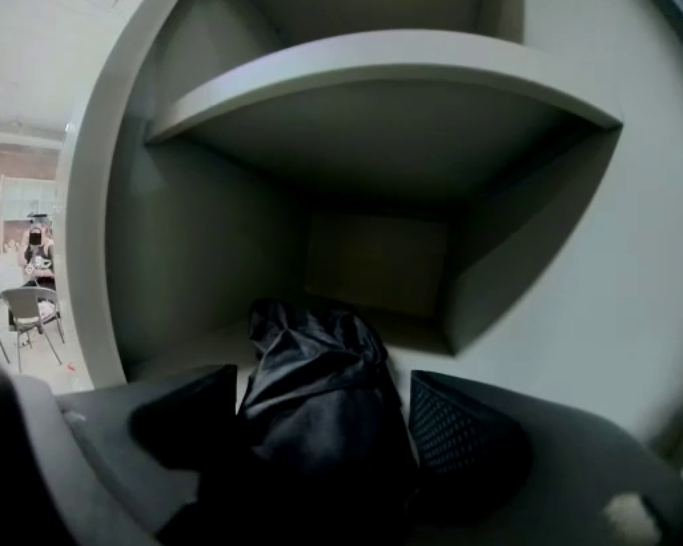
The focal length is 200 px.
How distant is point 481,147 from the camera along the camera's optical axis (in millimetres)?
121

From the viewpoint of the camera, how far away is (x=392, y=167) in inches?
7.71

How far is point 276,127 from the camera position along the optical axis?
127 mm

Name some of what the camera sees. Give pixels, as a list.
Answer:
- shelf (385, 69)
- umbrella (316, 376)

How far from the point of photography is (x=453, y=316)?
269mm

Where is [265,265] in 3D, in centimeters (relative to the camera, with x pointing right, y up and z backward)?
(-12.2, 1.2, -30.8)

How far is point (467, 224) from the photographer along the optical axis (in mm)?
262

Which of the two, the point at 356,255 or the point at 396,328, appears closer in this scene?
the point at 396,328

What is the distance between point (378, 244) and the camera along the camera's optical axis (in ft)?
1.36

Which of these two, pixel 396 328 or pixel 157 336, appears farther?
pixel 396 328

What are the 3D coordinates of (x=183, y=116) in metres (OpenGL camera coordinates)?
(-0.097, 0.101, -0.084)

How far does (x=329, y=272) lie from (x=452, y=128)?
0.37 metres

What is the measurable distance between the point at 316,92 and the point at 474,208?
0.802 feet

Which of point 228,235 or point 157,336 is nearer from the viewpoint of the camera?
point 157,336

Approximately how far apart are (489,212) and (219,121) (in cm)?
27.0

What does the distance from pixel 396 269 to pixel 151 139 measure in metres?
0.41

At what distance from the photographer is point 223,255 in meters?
0.21

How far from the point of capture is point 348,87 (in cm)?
8.3
